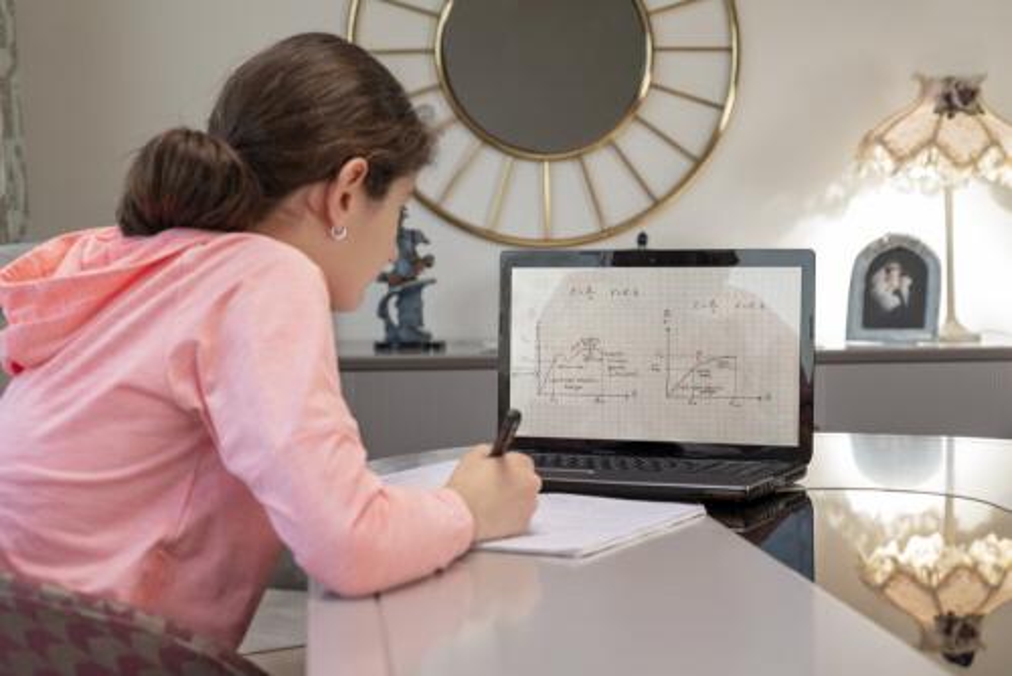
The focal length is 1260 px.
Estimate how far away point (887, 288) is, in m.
2.96
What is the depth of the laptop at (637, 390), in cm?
132.5
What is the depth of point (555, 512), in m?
1.06
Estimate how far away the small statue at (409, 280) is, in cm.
282.2
